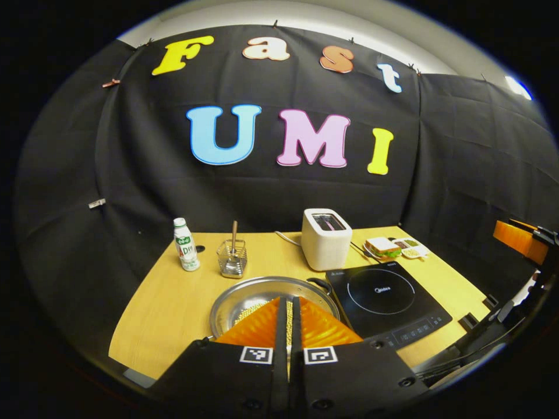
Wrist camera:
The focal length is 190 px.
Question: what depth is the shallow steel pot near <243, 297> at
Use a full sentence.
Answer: Seen from the camera, the shallow steel pot near <243, 297> lies at a depth of 40.4 centimeters.

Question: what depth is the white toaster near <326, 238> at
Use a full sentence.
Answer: Seen from the camera, the white toaster near <326, 238> lies at a depth of 53.0 centimeters.

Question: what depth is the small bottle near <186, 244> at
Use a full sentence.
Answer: Seen from the camera, the small bottle near <186, 244> lies at a depth of 52.1 centimeters.

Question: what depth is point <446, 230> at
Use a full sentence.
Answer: Seen from the camera, point <446, 230> lies at a depth of 80.9 centimeters.

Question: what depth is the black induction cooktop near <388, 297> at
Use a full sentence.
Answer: Seen from the camera, the black induction cooktop near <388, 297> lies at a depth of 36.3 centimeters.

